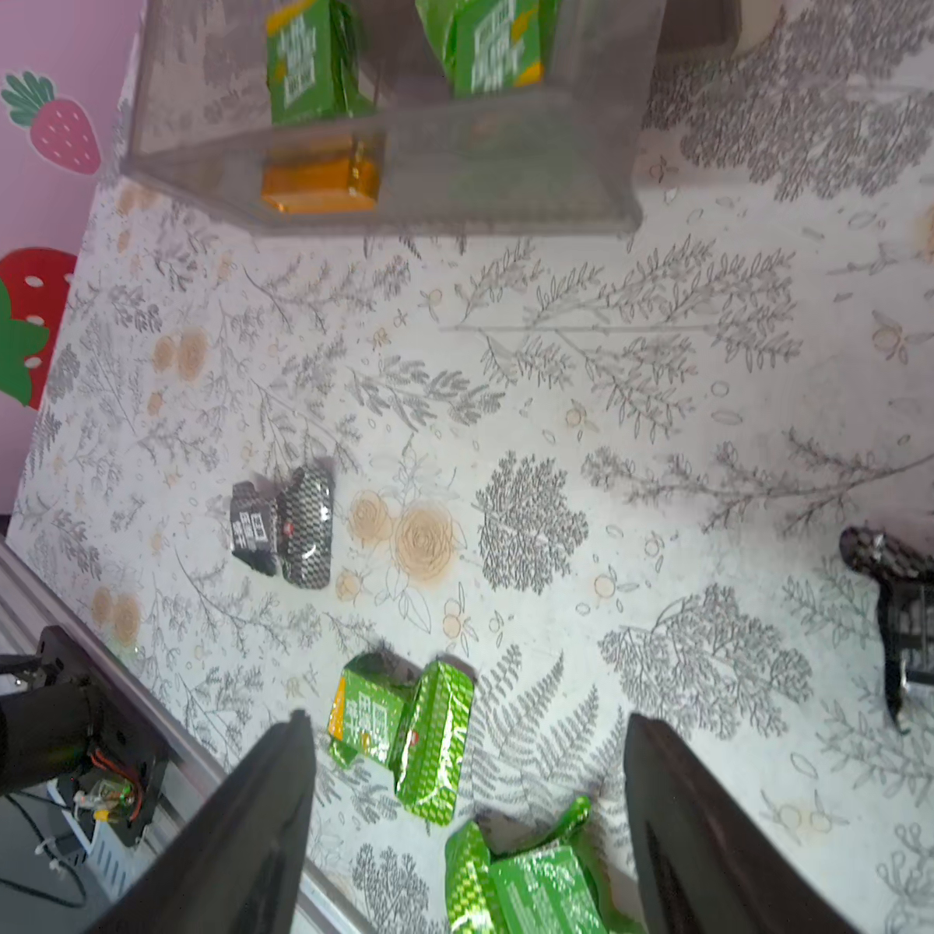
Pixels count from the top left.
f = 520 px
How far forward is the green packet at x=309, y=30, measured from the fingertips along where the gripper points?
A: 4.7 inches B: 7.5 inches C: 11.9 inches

B

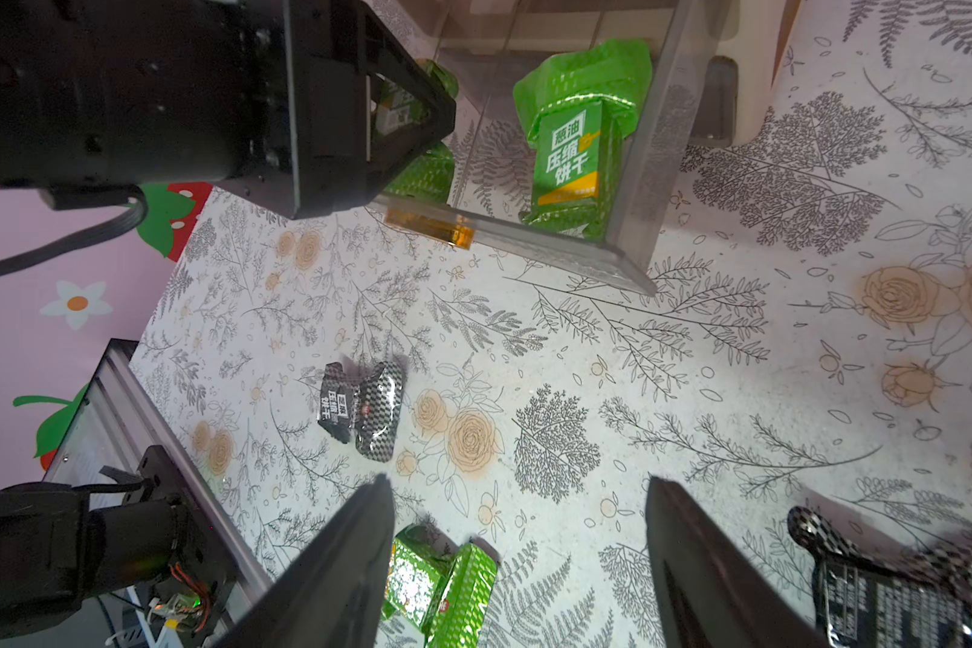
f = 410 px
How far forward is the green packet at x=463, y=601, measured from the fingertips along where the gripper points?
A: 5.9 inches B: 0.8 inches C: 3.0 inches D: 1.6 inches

C

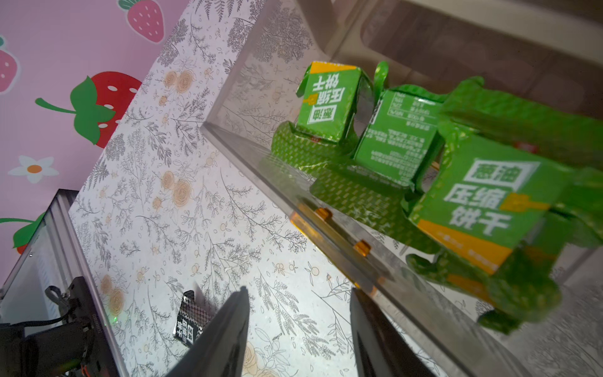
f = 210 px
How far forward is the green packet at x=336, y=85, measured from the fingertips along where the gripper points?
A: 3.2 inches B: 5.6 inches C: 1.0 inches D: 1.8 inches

A

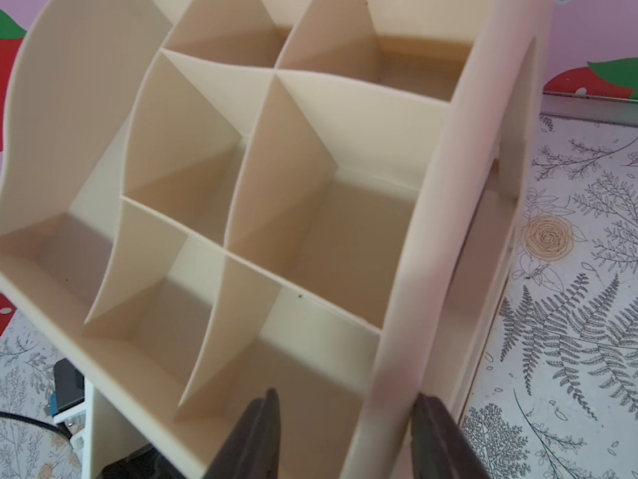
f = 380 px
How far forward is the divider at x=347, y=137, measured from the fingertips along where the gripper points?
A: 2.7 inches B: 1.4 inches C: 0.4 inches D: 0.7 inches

A

